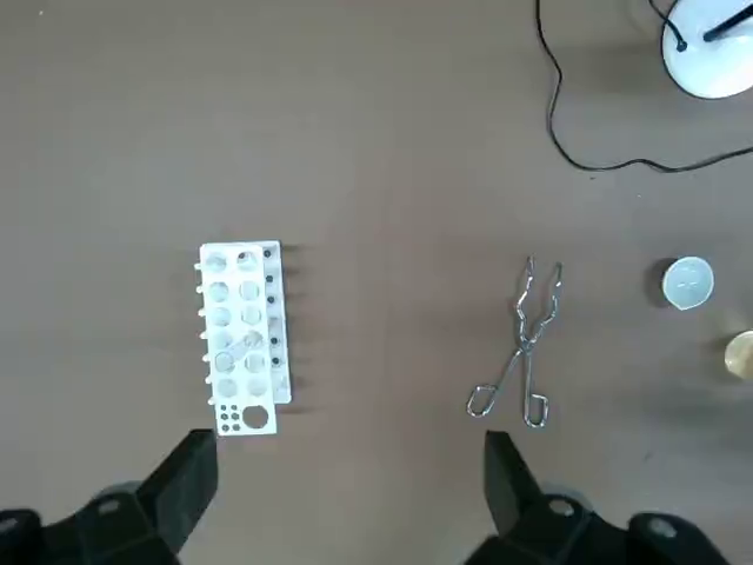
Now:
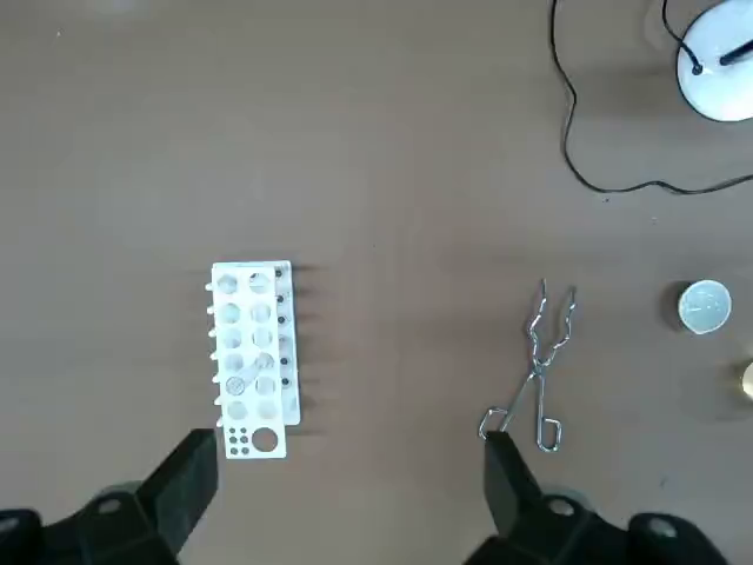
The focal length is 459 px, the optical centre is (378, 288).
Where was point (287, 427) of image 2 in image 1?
[278, 405]
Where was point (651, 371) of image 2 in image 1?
[636, 347]
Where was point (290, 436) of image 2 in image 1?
[280, 414]
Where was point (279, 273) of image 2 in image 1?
[268, 253]
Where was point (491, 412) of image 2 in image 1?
[479, 389]
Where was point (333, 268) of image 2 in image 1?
[322, 249]
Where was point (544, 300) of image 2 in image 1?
[530, 278]
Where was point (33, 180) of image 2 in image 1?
[20, 162]
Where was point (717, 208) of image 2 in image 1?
[700, 186]
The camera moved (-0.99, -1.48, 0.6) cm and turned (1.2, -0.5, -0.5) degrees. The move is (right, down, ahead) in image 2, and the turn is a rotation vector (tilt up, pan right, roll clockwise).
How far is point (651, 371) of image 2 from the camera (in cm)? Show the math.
Same point in image 1: (636, 347)
Lens distortion: small
Corrected for the turn = (636, 347) rotated by (-1.2, 0.5, 0.5) degrees = (642, 359)
Parallax in y = 359 − 371 = -12 px
Pixels from centre = 359 − 288 = 71 px
Depth = (focal length × move down − pixels from centre × move ahead) ÷ parallax = (459 × (-1.48) − 71 × 0.6) ÷ (-12) = (-679.32 − 42.6) ÷ (-12) = -721.92 ÷ (-12) = 60.2 cm
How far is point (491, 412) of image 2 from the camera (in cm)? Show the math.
Same point in image 1: (479, 389)
Lens distortion: small
Corrected for the turn = (479, 389) rotated by (-1.2, 0.5, 0.5) degrees = (483, 400)
Parallax in y = 400 − 412 = -12 px
Pixels from centre = 400 − 288 = 112 px
Depth = (focal length × move down − pixels from centre × move ahead) ÷ parallax = (459 × (-1.48) − 112 × 0.6) ÷ (-12) = (-679.32 − 67.2) ÷ (-12) = -746.52 ÷ (-12) = 62.2 cm
